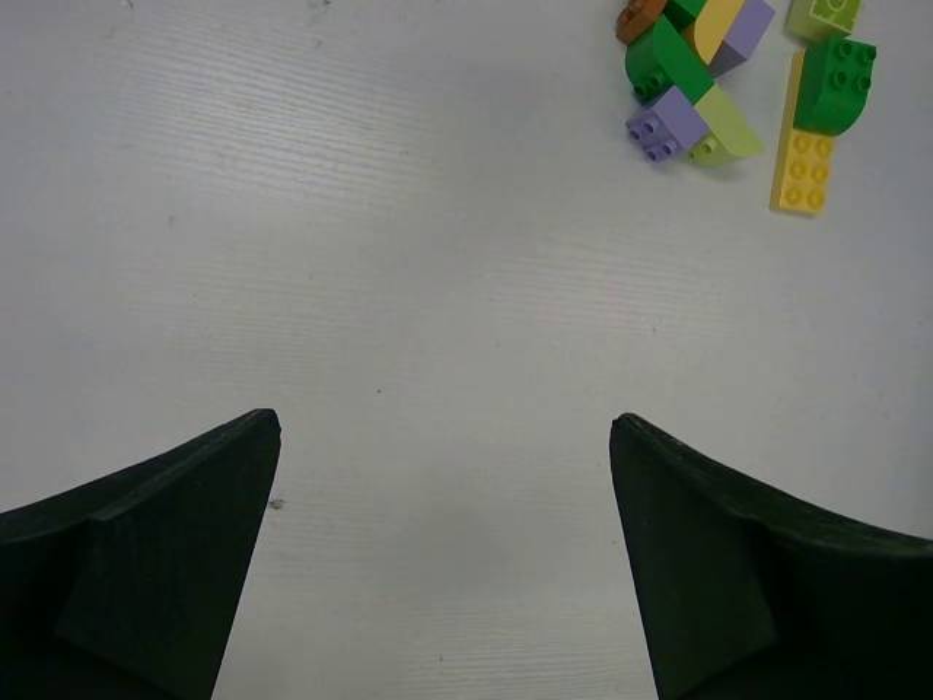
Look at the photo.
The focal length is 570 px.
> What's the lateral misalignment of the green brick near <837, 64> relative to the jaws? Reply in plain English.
Compared with the fingertips, the green brick near <837, 64> sits off to the side by 22.2 cm to the right.
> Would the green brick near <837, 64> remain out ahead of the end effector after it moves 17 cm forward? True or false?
true
